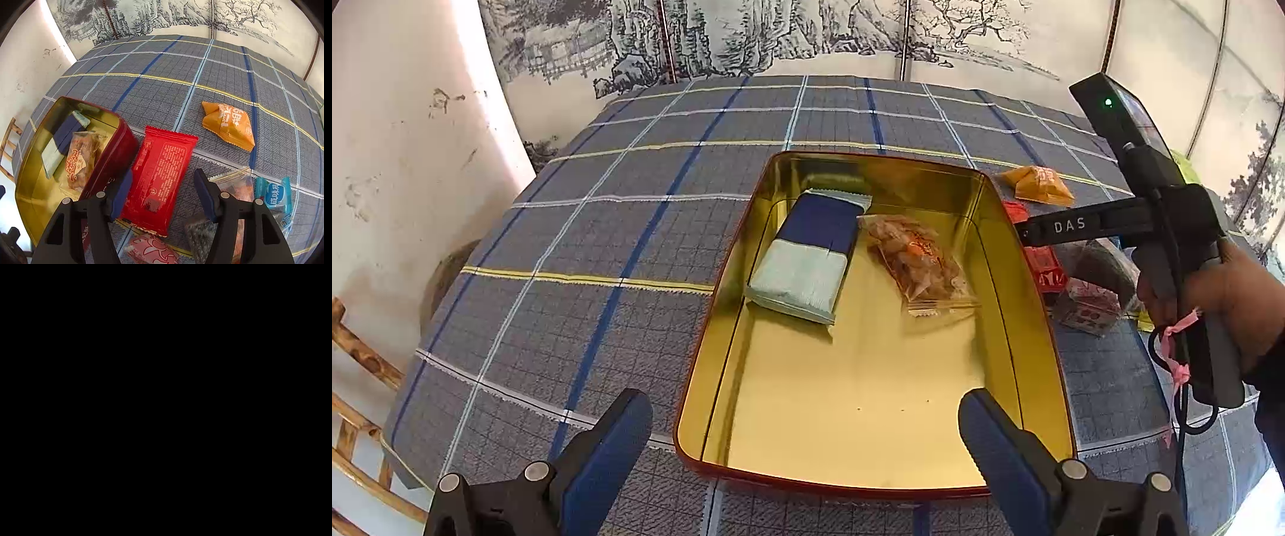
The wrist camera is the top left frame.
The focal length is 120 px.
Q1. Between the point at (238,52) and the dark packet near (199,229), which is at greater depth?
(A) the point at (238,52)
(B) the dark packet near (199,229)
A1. A

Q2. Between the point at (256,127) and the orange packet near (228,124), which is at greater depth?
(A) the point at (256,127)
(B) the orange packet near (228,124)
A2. A

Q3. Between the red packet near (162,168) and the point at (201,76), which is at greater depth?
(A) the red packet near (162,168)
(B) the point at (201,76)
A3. B

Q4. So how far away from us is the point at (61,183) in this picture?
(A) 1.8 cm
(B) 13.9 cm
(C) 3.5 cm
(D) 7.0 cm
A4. B

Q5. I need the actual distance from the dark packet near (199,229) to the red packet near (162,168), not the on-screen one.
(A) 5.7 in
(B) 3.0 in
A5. B

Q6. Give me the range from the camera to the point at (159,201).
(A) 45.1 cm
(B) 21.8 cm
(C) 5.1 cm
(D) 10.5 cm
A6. D

